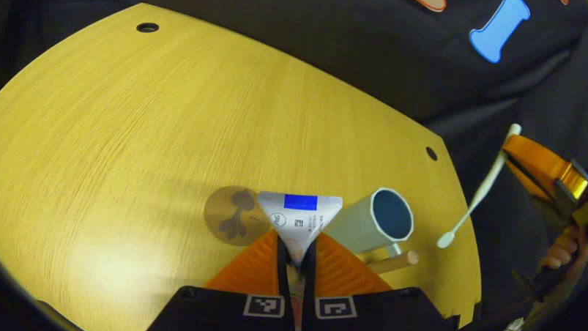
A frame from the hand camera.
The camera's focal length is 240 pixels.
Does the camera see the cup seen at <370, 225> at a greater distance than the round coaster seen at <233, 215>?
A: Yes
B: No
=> B: No
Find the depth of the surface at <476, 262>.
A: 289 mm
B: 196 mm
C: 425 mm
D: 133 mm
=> C: 425 mm
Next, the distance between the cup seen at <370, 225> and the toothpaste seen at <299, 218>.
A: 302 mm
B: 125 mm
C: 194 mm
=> B: 125 mm
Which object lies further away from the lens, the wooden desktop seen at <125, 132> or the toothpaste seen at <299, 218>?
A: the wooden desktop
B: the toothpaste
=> A: the wooden desktop
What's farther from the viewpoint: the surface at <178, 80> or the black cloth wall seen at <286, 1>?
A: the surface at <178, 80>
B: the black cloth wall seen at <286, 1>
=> B: the black cloth wall seen at <286, 1>
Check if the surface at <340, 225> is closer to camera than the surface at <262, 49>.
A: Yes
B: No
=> A: Yes
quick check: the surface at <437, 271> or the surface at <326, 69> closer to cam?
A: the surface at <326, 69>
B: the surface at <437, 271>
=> B: the surface at <437, 271>
